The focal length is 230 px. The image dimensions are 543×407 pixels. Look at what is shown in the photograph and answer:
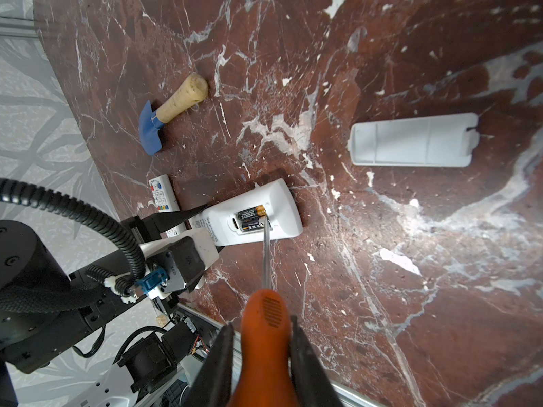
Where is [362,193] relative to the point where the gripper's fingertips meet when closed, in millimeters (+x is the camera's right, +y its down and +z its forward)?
(71, -58, 73)

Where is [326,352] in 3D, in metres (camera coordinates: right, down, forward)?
(0.059, 0.152, 0.251)

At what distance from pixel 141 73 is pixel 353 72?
0.282m

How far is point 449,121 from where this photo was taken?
0.123 m

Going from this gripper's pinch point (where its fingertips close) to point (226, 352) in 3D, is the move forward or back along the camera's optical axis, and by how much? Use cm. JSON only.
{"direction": "back", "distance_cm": 1.9}

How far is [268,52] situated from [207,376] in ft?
0.622

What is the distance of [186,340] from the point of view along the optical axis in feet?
1.542

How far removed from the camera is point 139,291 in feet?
0.508

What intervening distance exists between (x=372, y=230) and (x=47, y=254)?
0.237 m

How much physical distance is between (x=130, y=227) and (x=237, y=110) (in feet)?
0.494

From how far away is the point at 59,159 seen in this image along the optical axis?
1.977 feet

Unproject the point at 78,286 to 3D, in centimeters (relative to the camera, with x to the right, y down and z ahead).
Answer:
(-16.9, 6.8, 19.0)

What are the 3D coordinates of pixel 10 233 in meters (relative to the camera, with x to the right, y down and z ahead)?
(-0.176, 0.019, 0.144)

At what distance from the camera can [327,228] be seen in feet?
0.641

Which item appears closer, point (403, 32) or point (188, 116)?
point (403, 32)

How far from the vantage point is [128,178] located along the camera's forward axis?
468mm

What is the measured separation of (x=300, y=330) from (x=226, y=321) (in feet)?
1.171

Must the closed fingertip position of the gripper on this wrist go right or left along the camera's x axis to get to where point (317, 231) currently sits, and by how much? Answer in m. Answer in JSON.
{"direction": "right", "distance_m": 0.046}

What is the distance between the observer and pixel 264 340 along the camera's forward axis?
3.32 inches

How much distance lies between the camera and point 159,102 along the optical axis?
294 mm

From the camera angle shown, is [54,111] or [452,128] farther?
[54,111]

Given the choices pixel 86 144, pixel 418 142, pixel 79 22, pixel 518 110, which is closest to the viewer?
pixel 518 110

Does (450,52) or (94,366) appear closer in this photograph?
(450,52)

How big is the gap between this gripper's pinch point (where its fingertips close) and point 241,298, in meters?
0.255

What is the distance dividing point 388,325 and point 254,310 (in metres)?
0.147

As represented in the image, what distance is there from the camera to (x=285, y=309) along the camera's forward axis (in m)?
0.101

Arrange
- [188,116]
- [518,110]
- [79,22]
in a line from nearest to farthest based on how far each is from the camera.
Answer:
[518,110] < [188,116] < [79,22]
